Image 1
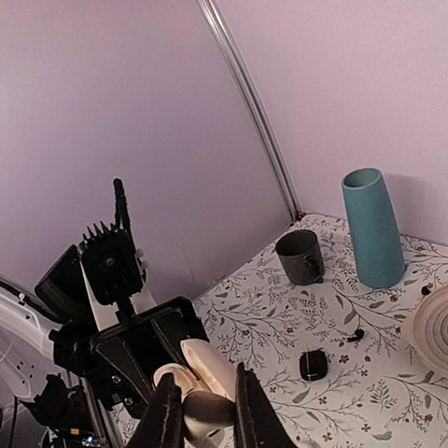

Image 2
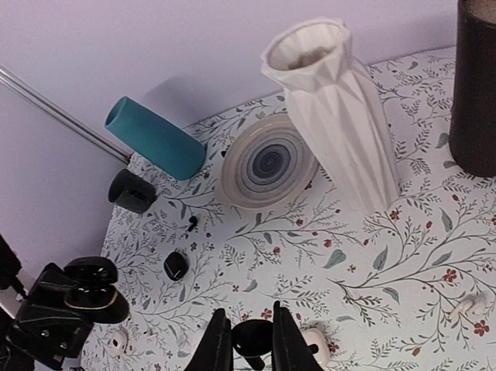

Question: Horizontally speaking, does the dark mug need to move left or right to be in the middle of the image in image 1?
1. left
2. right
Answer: 1

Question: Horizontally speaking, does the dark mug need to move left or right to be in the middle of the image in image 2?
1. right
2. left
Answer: 1

